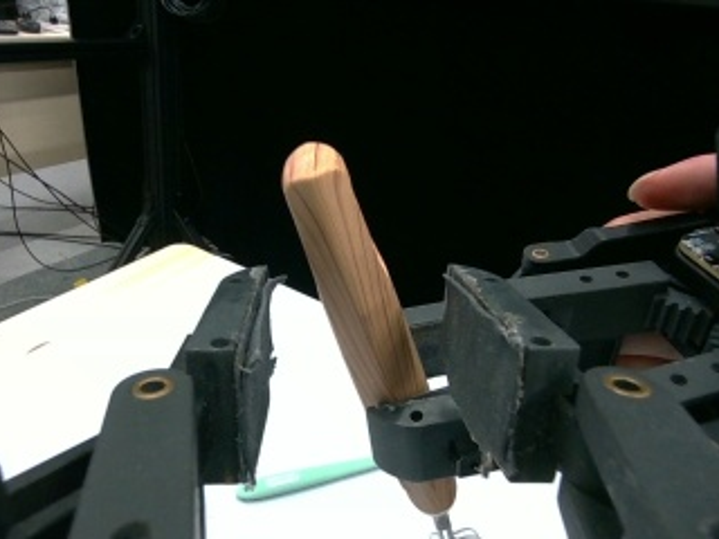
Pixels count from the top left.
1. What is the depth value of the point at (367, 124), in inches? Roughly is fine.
Approximately 46 in.
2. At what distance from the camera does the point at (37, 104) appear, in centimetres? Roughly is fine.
Approximately 149 cm.
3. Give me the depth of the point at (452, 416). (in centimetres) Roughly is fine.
Approximately 11 cm.
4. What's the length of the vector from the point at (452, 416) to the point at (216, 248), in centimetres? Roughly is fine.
Approximately 152 cm.
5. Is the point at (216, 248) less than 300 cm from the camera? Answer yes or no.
Yes.
